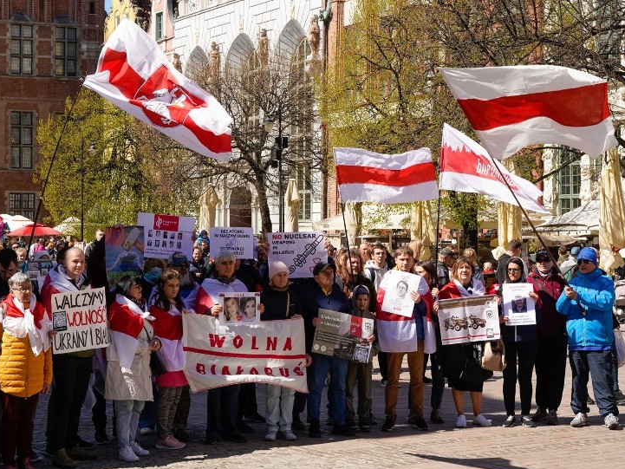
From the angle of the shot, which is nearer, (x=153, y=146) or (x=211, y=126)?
(x=211, y=126)

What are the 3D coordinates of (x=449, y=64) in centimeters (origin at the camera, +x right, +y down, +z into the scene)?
(295, -367, 2638)

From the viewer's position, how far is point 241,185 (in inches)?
2043

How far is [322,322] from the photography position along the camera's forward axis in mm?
11817

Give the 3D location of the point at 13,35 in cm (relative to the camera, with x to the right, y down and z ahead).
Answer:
(-1693, -1124, 6887)

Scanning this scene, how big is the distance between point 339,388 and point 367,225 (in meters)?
24.4

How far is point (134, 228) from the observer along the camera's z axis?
12132 millimetres

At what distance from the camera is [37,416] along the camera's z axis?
13134 millimetres

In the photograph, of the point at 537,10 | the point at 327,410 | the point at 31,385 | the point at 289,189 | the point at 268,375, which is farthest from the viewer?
the point at 289,189

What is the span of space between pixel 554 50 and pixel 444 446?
38.1 feet

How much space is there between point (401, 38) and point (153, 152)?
14.1 m

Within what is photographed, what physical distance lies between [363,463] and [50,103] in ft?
201

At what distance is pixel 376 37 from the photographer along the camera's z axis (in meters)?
35.0

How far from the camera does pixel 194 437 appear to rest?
1179 cm

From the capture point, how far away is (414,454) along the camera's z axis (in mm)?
10776

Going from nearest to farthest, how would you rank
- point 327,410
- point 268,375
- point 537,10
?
point 268,375
point 327,410
point 537,10

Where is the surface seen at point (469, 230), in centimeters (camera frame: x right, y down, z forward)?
(428, -12, 3335)

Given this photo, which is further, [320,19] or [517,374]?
[320,19]

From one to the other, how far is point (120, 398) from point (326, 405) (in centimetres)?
393

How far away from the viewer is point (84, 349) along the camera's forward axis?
10264 mm

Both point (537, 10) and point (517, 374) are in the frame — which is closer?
point (517, 374)

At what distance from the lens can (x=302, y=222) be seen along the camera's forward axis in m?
53.2

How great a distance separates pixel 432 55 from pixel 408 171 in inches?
709
